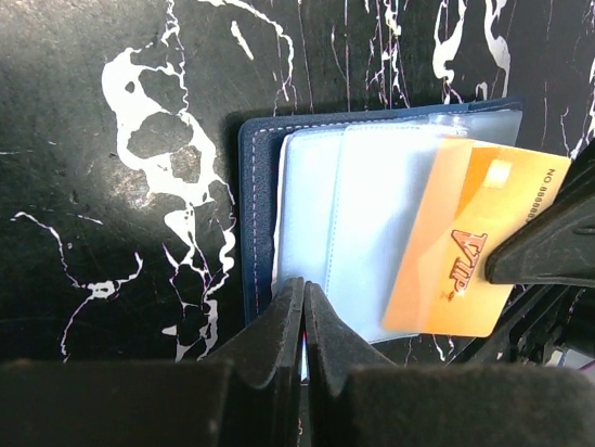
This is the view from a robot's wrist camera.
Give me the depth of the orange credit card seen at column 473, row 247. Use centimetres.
17.0 centimetres, roughly.

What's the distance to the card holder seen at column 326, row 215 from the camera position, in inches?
Estimated at 5.8 inches.

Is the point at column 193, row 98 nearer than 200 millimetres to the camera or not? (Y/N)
Y

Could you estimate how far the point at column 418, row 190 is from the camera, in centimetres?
Roughly 16.1 centimetres.

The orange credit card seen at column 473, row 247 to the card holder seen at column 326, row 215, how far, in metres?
Looks like 0.066 metres.

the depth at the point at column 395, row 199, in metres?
Depth: 0.159 metres.

